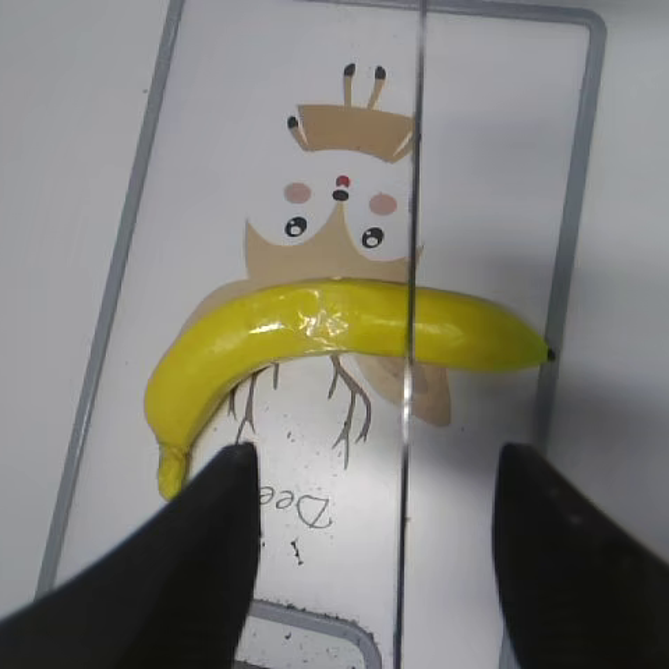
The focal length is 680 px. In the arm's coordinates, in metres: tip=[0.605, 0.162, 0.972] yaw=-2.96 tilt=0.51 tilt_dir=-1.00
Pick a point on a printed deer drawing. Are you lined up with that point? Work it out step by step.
Printed deer drawing: pixel (339, 195)
Going straight down, the gripper lands at: (458, 435)
Offset right in the picture ~ -0.054 m
Offset up in the picture ~ 0.110 m
Picture right, in the arm's axes = (cos(yaw), sin(yaw)) = (cos(-2.96), sin(-2.96)) = (-0.984, -0.181)
Picture up, in the arm's axes = (-sin(yaw), cos(yaw)) = (0.181, -0.984)
Move = offset right * picture right + offset up * picture up = -0.054 * (-0.984, -0.181) + 0.110 * (0.181, -0.984) = (0.073, -0.098) m
Goal = tip + move = (0.605, 0.162) + (0.073, -0.098) = (0.678, 0.064) m
Distance to move = sqrt(0.073**2 + (-0.098)**2) = 0.122 m
Lined up (within 0.02 m)? 0.122 >= 0.02, so no
